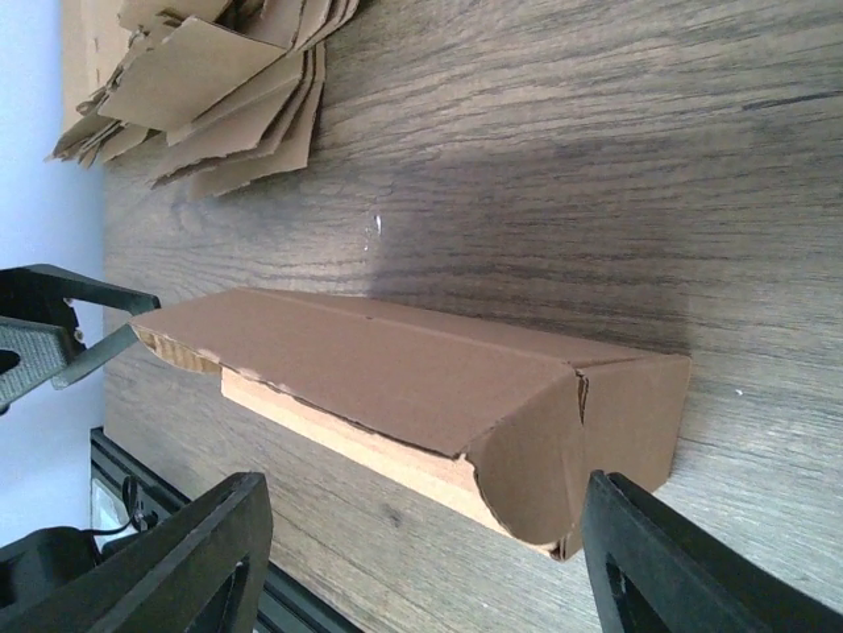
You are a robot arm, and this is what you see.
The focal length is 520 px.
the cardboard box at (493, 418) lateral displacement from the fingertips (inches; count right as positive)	+0.5
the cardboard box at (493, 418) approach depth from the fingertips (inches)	0.6
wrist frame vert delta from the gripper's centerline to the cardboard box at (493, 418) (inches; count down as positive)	-0.3
